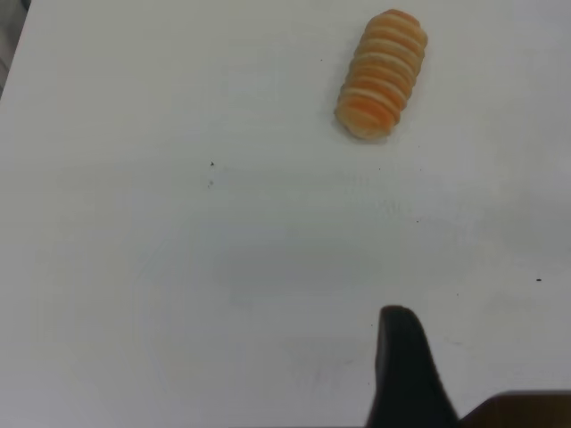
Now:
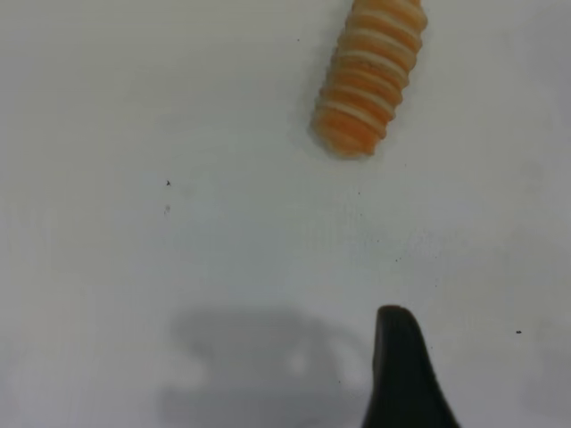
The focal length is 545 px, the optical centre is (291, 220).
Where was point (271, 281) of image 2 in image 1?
[304, 240]
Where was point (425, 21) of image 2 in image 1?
[425, 38]
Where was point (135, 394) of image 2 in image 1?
[177, 337]
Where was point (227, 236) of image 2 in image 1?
[263, 204]
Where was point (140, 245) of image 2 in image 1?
[186, 212]
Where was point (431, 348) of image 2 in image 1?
[455, 296]
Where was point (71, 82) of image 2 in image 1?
[134, 90]
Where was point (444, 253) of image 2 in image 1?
[460, 216]
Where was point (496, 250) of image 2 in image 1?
[507, 213]
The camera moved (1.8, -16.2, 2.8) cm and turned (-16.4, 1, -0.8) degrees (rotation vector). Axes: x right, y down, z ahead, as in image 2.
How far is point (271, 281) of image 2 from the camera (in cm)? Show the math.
In image 1: (304, 240)
Lens distortion: small
Corrected for the turn = (304, 240) rotated by (16.4, -1, 0.8) degrees = (296, 81)
Parallax in y = 81 - 281 = -200 px
Pixels from centre = 81 - 220 = -139 px
Depth = (focal length * move down - pixels from centre * move ahead) / parallax = (545 * (-16.2) - (-139) * 2.8) / (-200) = (-8829 - (-389.2)) / (-200) = -8439.8 / (-200) = 42.2 cm
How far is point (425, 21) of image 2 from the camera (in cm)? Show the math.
In image 1: (425, 38)
Lens distortion: small
Corrected for the turn = (425, 38) rotated by (16.4, -1, 0.8) degrees = (439, -156)
Parallax in y = -156 - 21 = -177 px
Pixels from centre = -156 - 220 = -376 px
Depth = (focal length * move down - pixels from centre * move ahead) / parallax = (545 * (-16.2) - (-376) * 2.8) / (-177) = (-8829 - (-1052.8)) / (-177) = -7776.2 / (-177) = 43.9 cm
